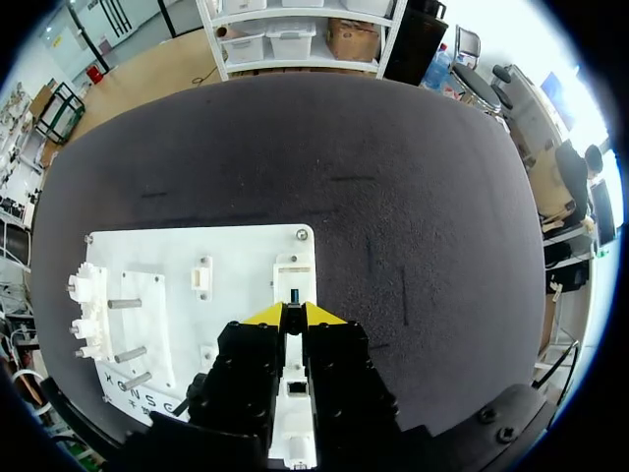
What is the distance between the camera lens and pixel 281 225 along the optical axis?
173mm

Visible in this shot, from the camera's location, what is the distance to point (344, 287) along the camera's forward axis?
0.557 feet

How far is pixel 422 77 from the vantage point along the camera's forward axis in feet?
3.32

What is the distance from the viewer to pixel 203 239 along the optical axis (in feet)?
0.56

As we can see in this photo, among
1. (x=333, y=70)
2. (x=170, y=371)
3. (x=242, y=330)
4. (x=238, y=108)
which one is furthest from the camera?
(x=333, y=70)

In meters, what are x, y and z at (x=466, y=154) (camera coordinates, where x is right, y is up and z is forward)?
(0.228, 0.105, 0.211)

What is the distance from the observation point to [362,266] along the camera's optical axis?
0.571 ft

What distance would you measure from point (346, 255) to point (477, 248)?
6.55 inches

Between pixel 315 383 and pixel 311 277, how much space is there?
87 mm

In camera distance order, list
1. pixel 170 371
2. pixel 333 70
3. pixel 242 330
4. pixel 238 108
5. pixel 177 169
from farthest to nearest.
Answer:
pixel 333 70, pixel 238 108, pixel 177 169, pixel 170 371, pixel 242 330

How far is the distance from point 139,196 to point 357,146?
10.09 inches

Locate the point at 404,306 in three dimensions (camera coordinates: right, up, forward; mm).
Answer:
(93, -70, 166)

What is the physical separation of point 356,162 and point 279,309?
162 mm

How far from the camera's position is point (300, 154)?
0.654 ft

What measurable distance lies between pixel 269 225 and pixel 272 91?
18.1cm

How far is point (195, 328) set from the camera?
15.0 cm

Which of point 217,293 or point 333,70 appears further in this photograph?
point 333,70

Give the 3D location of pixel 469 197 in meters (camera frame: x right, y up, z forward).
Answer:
(0.206, 0.041, 0.195)

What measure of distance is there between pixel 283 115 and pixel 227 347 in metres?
0.23

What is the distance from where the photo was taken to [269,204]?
18.6 centimetres

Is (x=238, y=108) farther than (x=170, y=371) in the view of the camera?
Yes

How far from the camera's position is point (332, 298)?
0.549ft
